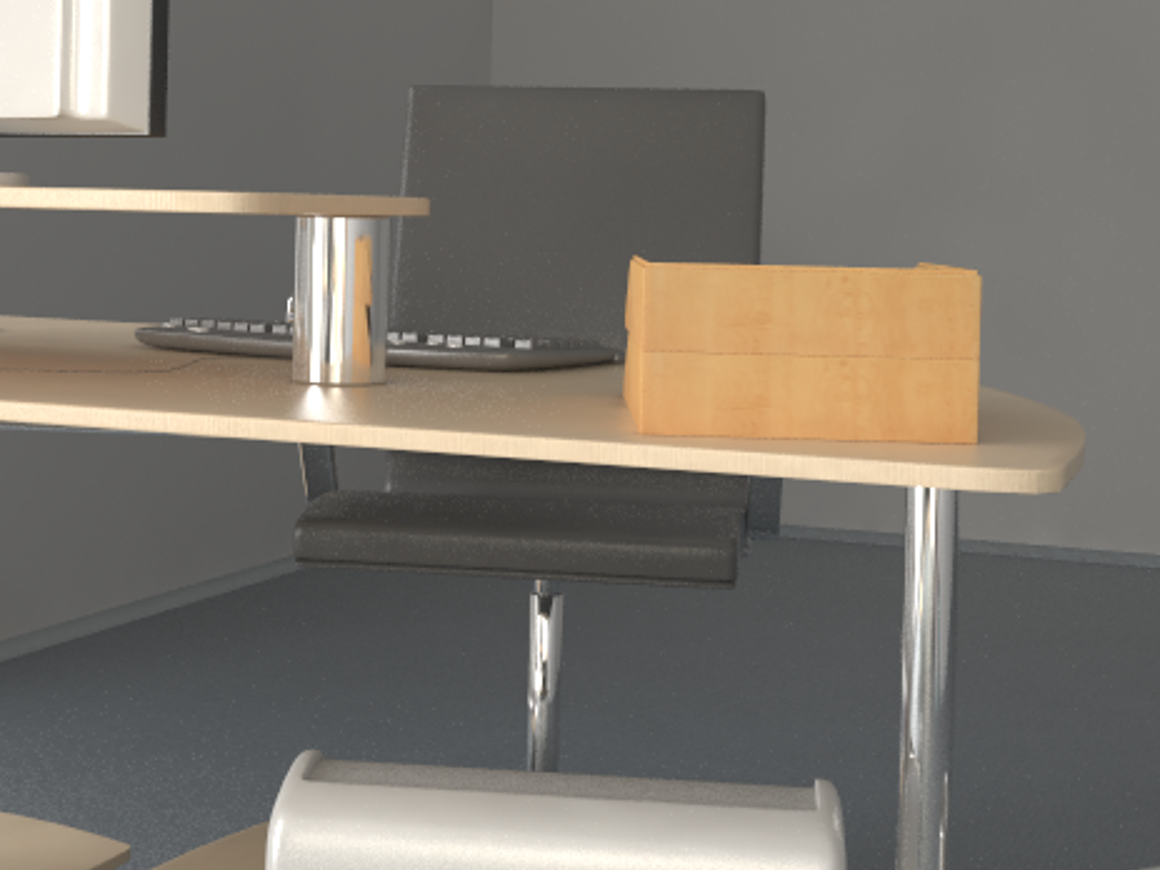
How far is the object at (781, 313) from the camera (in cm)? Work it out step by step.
Edge pixels: (626, 304), (979, 313)
Physical size: about 26.2 cm
Size in the image = sqrt((979 - 626)^2 + (313 - 304)^2) = 353 px
Focal length: about 2220 px
Distance = focal length * physical size / size in the image = 2220 * 26.2 / 353 = 164.8 cm
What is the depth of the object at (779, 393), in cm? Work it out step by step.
Edge pixels: (624, 389), (977, 404)
Physical size: about 26.2 cm
Size in the image = sqrt((977 - 624)^2 + (404 - 389)^2) = 353 px
Distance = focal length * physical size / size in the image = 2220 * 26.2 / 353 = 164.8 cm
